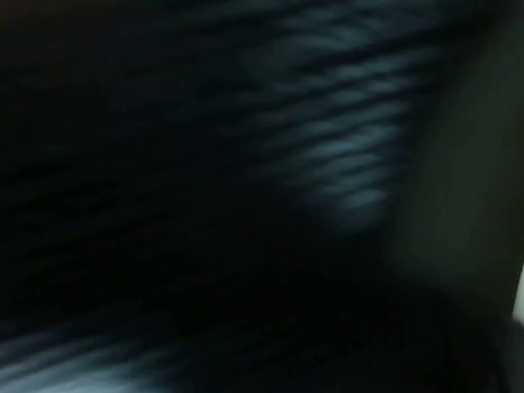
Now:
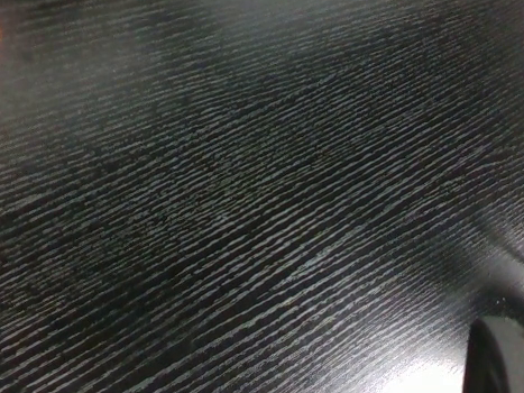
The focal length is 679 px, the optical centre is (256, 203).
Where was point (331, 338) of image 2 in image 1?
out of view
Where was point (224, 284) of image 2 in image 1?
out of view
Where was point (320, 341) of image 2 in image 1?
out of view
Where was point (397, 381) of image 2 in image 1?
out of view
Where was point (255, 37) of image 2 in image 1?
out of view
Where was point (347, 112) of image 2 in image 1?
out of view
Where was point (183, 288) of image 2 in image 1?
out of view
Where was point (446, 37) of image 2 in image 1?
out of view
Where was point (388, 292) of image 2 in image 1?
out of view
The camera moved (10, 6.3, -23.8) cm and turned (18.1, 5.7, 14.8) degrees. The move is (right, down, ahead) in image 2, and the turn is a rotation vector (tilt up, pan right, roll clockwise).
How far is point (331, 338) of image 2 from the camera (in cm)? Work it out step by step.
Same point in image 1: out of view, so can't triangulate
Depth ~ 39.2 cm
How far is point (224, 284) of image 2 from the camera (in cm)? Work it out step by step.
Same point in image 1: out of view, so can't triangulate
Depth ~ 36.9 cm
